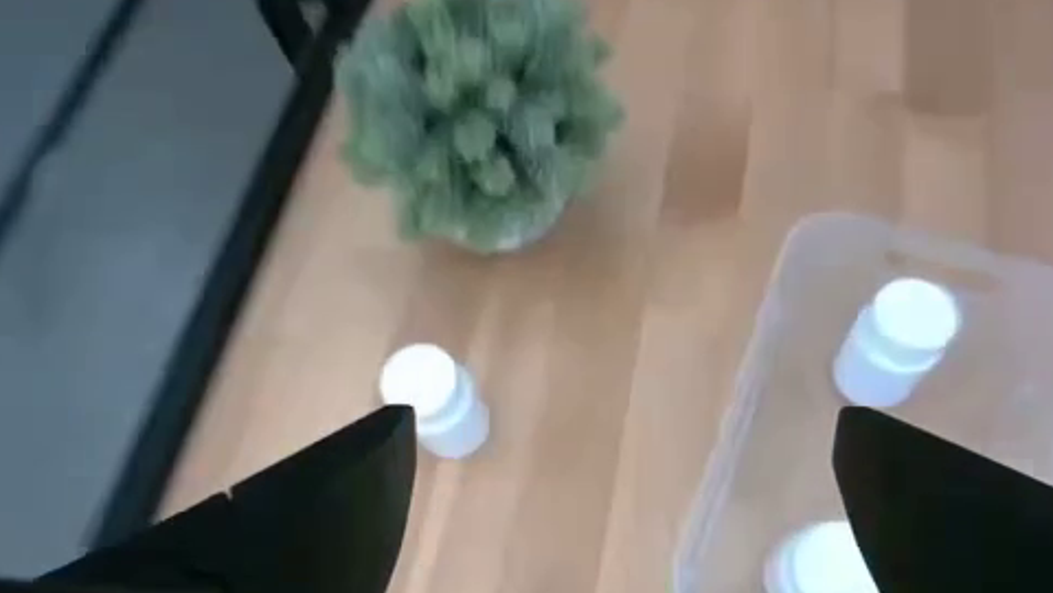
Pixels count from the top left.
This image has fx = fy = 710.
The estimated width of the green plant at [483, 108] is 128 mm.
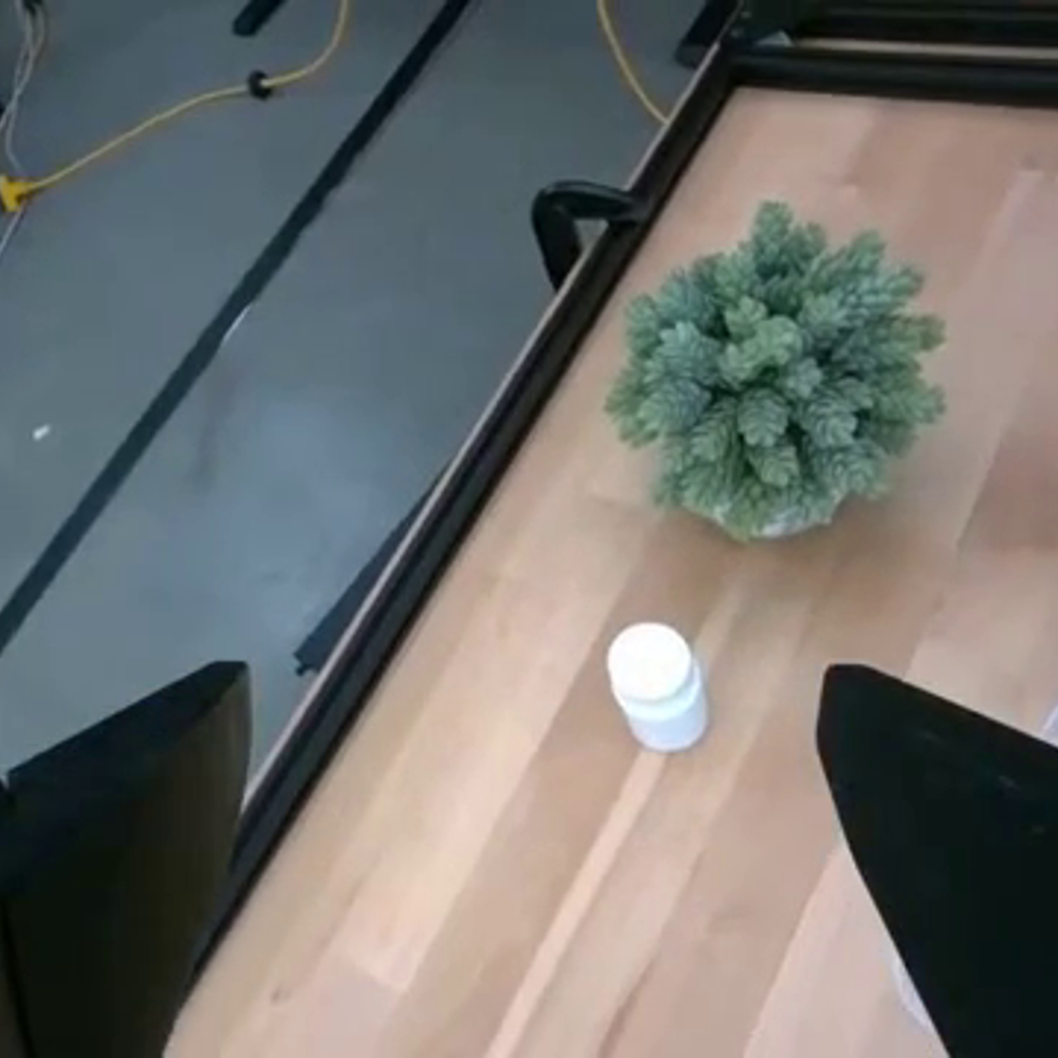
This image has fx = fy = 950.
The estimated width of the white cap at [648, 659] is 35 mm.
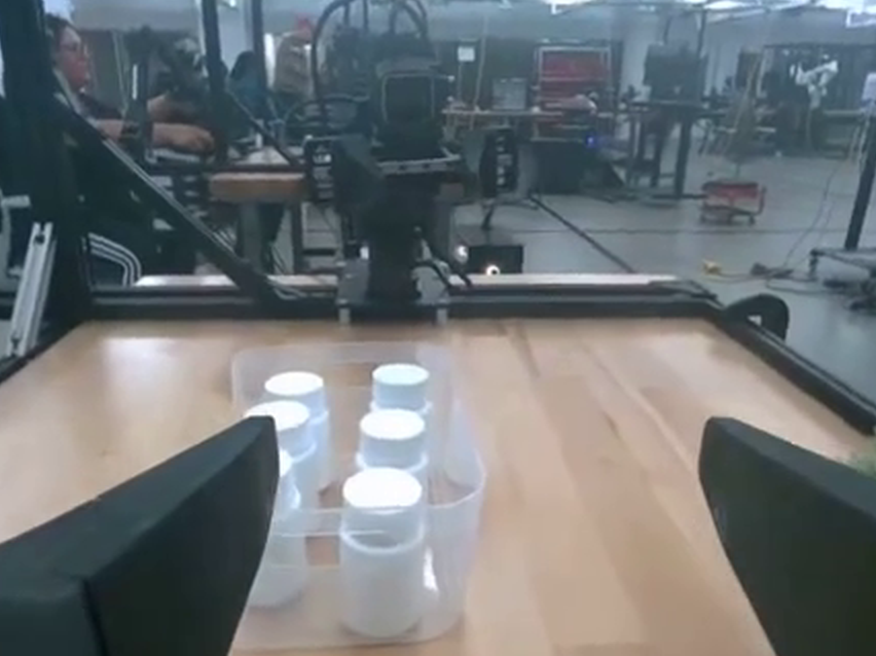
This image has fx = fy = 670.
The estimated width of the white bottle at [381, 531] is 38 mm.
